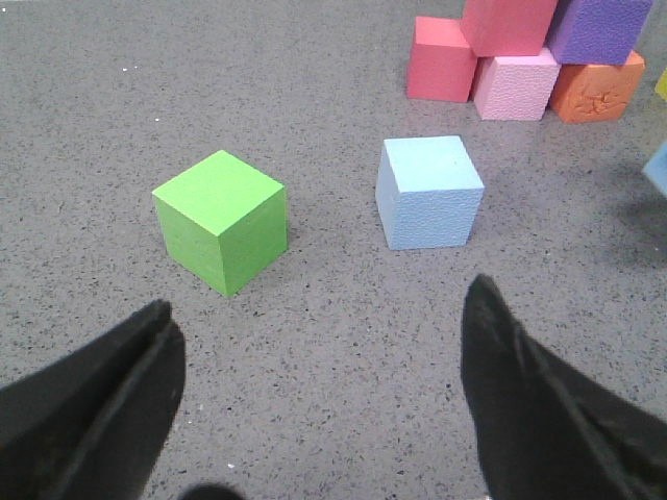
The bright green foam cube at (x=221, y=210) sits 0.314 m from the camera.
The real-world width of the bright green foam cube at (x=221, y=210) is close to 0.088 m.
